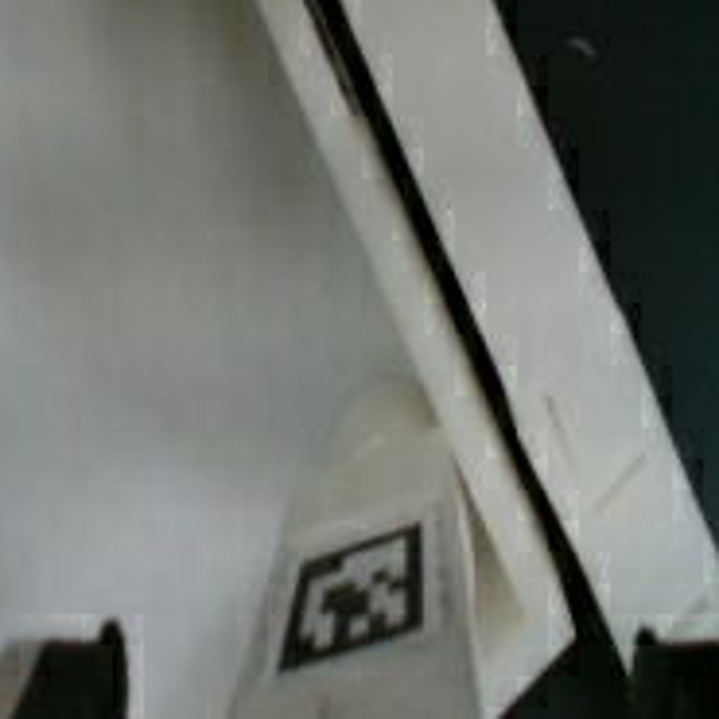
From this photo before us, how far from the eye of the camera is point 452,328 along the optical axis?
117mm

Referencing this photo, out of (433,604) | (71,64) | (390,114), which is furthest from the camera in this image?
(71,64)

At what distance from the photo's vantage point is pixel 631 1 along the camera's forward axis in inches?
5.01

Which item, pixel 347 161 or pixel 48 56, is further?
pixel 48 56

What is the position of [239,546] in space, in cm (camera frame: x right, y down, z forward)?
(-3.0, 2.6, 15.0)

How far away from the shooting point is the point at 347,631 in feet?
0.271

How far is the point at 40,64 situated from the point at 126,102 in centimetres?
2.0

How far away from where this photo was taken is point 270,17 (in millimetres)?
107

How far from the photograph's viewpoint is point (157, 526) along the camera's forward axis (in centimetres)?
15.1

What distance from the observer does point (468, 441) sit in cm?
11.6

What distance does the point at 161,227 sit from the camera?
141 mm

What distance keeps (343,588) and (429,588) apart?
0.54 inches

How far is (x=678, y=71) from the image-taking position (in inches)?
5.06

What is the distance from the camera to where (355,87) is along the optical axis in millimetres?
114

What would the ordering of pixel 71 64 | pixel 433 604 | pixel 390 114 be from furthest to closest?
1. pixel 71 64
2. pixel 390 114
3. pixel 433 604

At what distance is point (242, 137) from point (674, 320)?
96 mm

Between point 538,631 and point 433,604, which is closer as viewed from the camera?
point 433,604

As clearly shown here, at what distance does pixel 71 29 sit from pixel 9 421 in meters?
0.057

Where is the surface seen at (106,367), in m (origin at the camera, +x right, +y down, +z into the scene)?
(-0.061, 0.001, 0.147)

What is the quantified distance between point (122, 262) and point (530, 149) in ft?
0.304

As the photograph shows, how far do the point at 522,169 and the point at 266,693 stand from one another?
6.6 cm

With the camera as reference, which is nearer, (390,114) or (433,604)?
(433,604)

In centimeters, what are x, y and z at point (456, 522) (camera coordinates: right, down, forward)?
(1.5, 1.4, 9.4)
